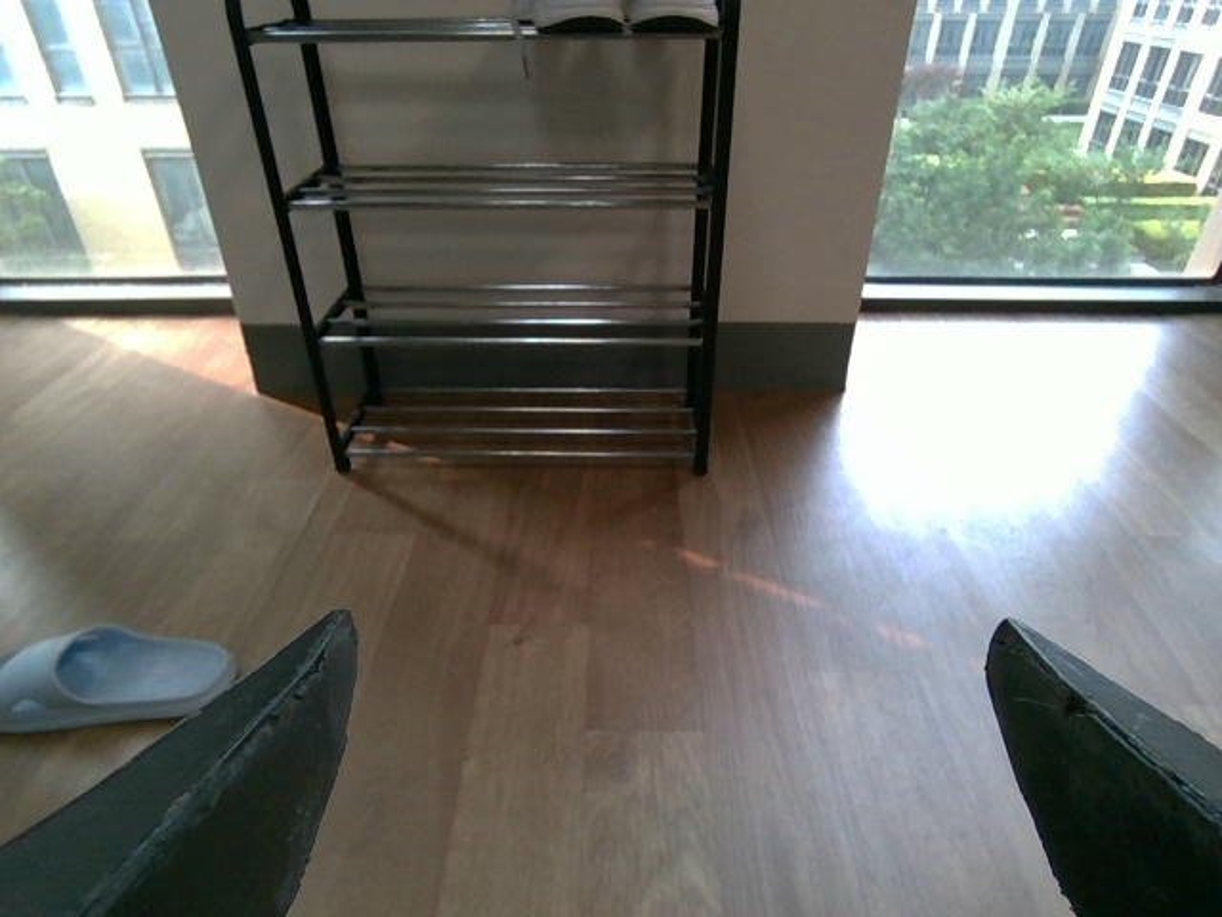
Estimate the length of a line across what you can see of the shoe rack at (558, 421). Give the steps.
Actual size ≈ 53.4 cm
Opposite edges: (279, 236), (722, 236)
Size in pixels = 722 - 279 = 443 px
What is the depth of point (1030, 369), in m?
1.314
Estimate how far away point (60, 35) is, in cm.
126.6
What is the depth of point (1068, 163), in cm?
142.8
